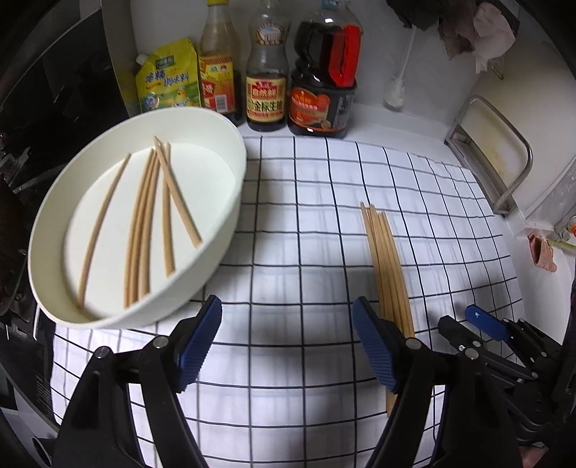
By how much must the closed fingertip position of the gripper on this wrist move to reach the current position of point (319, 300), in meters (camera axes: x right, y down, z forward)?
(0.031, 0.021, 0.072)

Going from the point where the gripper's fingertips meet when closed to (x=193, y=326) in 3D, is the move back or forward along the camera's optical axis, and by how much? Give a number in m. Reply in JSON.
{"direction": "back", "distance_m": 0.047}

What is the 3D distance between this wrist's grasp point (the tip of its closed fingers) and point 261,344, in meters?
0.077

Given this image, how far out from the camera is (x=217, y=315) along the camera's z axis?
0.106m

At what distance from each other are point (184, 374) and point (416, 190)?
0.338 m

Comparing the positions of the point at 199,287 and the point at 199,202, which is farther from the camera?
the point at 199,202

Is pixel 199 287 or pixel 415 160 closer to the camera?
pixel 199 287

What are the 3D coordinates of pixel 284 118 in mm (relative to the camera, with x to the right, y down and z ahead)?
(-4, -205, 329)

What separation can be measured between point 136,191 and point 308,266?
229 millimetres

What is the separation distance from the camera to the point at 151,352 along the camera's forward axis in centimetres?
6.4

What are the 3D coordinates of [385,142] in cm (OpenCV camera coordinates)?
(18.1, -18.4, 35.2)

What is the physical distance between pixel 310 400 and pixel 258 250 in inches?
6.09

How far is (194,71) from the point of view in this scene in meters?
0.265

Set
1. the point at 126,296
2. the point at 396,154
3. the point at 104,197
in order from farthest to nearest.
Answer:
the point at 396,154, the point at 104,197, the point at 126,296

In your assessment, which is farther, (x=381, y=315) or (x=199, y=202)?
(x=199, y=202)

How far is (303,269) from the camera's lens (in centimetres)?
21.7

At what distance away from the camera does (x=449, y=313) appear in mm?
199

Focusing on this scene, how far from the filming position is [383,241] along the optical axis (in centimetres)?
23.6

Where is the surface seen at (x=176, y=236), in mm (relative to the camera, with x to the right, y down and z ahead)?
(-109, -5, 198)

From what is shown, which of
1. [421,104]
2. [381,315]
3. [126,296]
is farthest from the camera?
[421,104]

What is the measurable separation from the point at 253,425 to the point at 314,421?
0.172 feet

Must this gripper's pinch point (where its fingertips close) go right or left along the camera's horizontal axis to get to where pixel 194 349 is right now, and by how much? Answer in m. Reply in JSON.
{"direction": "left", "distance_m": 0.037}

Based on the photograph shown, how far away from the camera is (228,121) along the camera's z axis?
206 mm

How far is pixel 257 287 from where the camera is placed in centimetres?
20.5

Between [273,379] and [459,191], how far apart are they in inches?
15.48

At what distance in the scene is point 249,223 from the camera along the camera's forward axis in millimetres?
240

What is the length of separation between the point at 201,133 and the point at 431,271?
341 mm
